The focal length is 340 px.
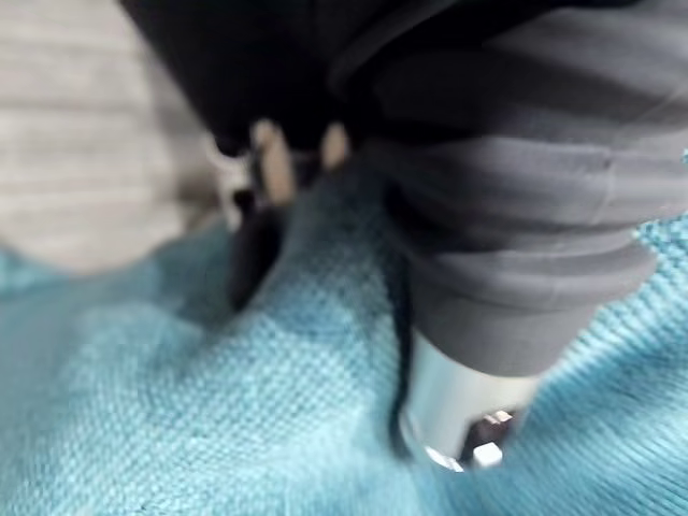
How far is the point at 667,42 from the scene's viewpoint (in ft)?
0.142

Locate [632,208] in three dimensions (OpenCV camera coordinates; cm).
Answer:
(4.5, -1.1, 5.4)

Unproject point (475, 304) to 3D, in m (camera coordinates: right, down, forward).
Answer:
(0.023, 0.005, 0.061)

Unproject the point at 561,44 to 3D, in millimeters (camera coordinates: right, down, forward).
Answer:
(28, -31, 45)

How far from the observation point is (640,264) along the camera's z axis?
0.060 m

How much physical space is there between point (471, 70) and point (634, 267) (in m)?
0.045

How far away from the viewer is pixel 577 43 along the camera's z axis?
1.75 inches

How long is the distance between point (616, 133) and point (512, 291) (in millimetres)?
29

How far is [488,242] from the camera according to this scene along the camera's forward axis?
0.061 m

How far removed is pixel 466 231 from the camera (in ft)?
0.202

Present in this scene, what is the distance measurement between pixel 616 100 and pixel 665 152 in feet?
0.051

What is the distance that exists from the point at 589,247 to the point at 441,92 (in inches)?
1.49

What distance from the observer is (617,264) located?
0.198ft

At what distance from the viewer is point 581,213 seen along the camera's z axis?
0.054m

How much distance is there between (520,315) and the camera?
0.201 ft

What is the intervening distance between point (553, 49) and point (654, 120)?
20mm

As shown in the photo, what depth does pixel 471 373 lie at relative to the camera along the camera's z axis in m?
0.063

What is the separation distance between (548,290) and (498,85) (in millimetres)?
35
